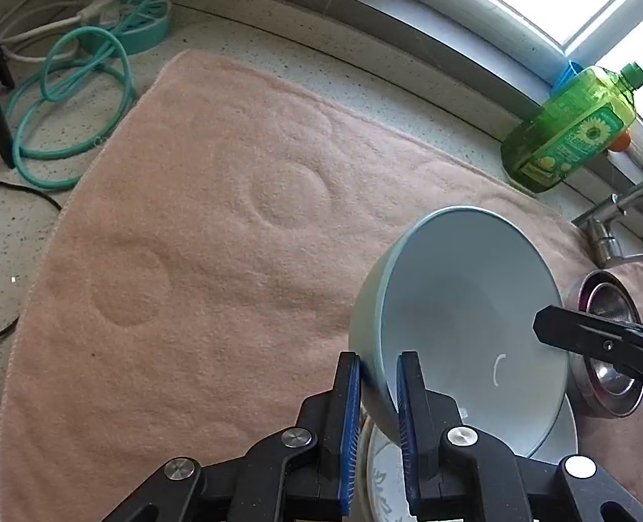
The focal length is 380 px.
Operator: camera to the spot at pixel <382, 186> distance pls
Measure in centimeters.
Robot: 33 cm.
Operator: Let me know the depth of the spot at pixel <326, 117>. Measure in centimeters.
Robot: 35 cm.
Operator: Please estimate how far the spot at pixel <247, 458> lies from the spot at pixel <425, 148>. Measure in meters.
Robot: 0.37 m.
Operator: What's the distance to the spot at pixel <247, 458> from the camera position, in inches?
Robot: 3 in.
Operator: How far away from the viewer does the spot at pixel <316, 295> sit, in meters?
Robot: 0.27 m.
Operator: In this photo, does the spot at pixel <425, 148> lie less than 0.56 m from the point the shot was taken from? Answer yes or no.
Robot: Yes.
